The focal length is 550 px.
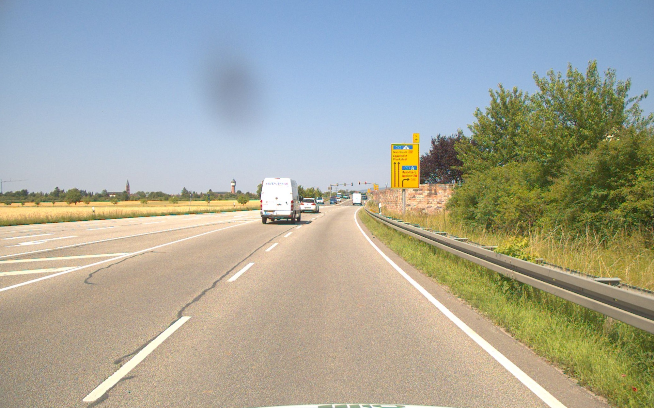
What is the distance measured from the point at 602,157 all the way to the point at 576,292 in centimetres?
922

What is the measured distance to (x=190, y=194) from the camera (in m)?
73.5

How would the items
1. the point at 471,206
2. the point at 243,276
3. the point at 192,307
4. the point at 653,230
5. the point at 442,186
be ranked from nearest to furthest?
the point at 192,307 < the point at 243,276 < the point at 653,230 < the point at 471,206 < the point at 442,186

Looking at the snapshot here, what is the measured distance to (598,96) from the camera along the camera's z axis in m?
18.6

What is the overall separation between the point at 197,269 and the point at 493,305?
262 inches

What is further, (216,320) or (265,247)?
(265,247)

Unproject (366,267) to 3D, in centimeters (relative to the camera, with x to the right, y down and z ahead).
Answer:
(78, 145, 1249)

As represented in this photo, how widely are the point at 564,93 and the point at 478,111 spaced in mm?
9918

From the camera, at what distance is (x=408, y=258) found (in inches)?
565

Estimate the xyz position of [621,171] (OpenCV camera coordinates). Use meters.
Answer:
(7.12, -0.68, 13.53)

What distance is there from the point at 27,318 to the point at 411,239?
11504mm

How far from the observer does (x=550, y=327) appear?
615 cm

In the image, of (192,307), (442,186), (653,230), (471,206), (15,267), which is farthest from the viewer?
(442,186)

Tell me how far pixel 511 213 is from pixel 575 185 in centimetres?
487

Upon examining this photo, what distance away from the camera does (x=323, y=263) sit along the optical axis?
13.2 metres

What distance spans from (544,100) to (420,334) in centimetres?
1723

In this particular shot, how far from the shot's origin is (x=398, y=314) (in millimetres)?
7427

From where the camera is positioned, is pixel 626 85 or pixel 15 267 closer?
pixel 15 267

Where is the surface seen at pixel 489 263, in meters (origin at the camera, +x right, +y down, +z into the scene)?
(2.55, 0.97, 8.93)

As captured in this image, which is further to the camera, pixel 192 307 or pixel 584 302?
pixel 192 307

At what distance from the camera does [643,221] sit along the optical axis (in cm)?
1356

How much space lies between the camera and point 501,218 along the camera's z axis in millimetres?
20425

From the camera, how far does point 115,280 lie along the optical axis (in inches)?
405
